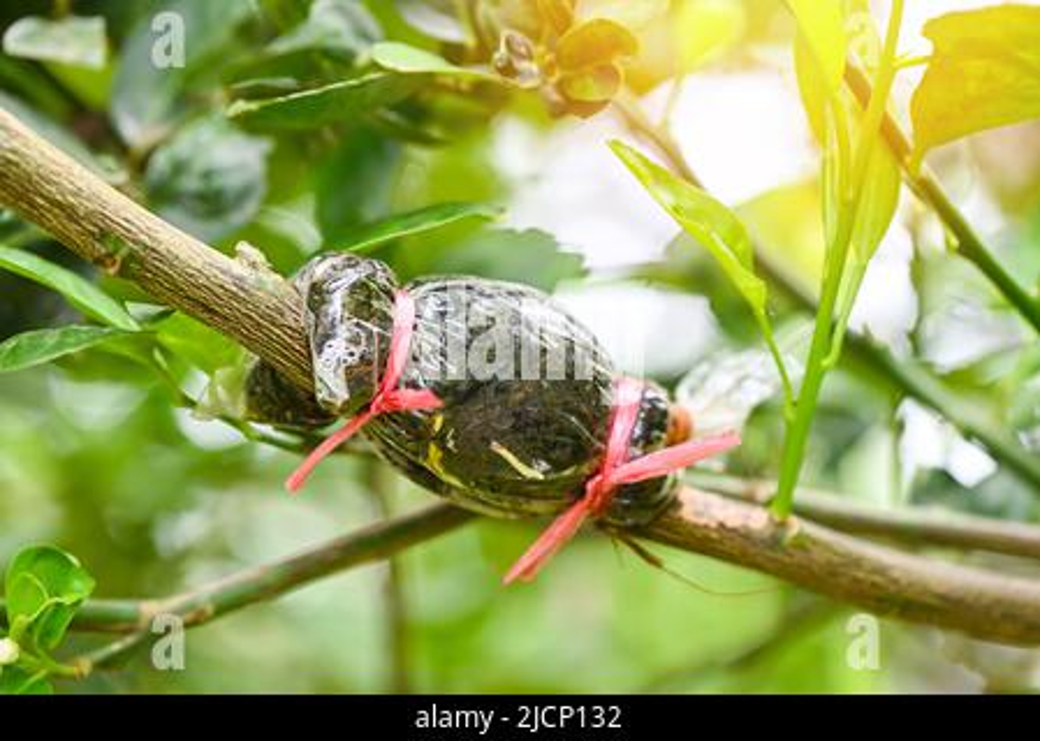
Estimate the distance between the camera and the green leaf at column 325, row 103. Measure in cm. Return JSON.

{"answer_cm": 56.1}

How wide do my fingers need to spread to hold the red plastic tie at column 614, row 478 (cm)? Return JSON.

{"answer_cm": 0.8}

